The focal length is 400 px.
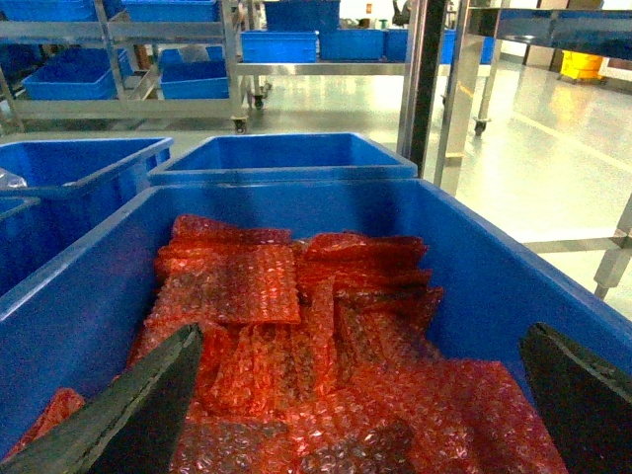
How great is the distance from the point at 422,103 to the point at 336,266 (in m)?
0.473

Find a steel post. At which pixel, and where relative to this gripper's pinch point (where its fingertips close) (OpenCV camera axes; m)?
(425, 89), offset (0.183, -0.317, 0.641)

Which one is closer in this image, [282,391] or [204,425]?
[204,425]

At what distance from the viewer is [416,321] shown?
1.396 feet

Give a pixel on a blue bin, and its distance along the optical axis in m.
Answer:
(474, 248), 0.356 m

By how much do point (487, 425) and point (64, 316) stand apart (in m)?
0.278

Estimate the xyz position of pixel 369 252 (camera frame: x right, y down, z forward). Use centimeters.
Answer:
(5.2, 0.8, 43.9)

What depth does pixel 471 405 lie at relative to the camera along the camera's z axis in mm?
237

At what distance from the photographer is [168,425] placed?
82 millimetres

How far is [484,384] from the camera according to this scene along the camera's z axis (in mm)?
256

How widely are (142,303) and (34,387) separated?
165 mm

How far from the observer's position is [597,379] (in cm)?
7.9

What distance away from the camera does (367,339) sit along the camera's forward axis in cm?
35.5

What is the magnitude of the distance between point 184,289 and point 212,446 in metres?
0.198

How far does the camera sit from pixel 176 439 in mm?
87

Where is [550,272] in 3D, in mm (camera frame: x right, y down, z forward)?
(151, 18, 261)

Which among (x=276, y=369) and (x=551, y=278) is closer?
(x=551, y=278)

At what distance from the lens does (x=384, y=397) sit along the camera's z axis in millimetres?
253

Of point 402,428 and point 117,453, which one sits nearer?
point 117,453
